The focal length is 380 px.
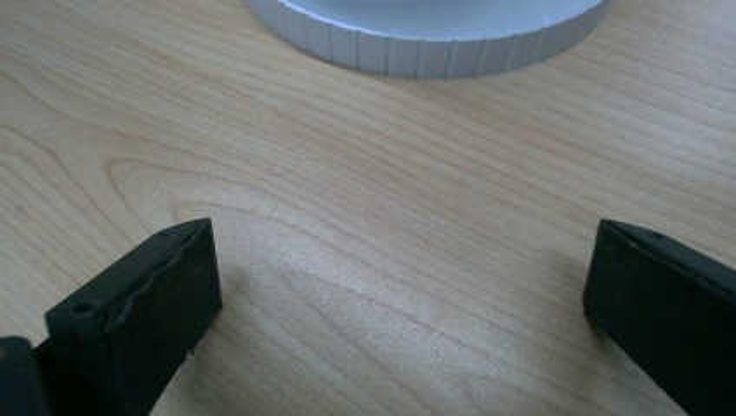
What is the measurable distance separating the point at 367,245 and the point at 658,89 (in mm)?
114

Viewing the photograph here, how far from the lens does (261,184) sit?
11.1 cm

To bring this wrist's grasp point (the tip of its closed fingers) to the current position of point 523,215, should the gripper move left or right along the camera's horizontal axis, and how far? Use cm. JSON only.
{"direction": "right", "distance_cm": 3.5}

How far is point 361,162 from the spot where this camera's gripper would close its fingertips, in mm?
23

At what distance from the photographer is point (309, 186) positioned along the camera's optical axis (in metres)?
0.111

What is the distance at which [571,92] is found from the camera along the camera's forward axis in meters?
0.127

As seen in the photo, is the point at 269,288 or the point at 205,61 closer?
the point at 269,288

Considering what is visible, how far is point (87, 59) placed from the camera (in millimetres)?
135

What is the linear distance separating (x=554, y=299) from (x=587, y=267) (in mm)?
13

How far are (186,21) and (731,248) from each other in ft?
0.631

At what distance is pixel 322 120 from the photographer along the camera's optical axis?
122 mm

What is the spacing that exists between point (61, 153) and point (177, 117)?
36mm

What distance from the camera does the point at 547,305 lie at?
95mm

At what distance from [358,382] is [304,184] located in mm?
56

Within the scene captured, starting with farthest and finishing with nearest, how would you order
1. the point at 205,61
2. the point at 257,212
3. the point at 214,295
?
1. the point at 205,61
2. the point at 257,212
3. the point at 214,295

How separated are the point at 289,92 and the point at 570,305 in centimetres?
10.6

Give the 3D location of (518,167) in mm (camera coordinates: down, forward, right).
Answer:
(-12, 114, 45)

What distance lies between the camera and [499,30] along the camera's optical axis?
0.393ft

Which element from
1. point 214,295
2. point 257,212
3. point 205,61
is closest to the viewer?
point 214,295

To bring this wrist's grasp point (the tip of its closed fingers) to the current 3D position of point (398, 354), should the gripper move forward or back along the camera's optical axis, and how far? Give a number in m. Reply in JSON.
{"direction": "back", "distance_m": 0.022}

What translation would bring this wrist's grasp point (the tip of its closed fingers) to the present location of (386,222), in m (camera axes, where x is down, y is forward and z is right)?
(-0.002, -0.007, -0.004)

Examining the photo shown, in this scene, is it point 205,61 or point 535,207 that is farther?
point 205,61

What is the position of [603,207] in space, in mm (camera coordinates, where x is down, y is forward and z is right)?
(0, 108, 68)

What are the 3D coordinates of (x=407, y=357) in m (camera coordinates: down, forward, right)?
(0.036, 0.090, 0.009)

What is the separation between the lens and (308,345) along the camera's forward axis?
0.299ft

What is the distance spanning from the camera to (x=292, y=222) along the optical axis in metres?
0.106
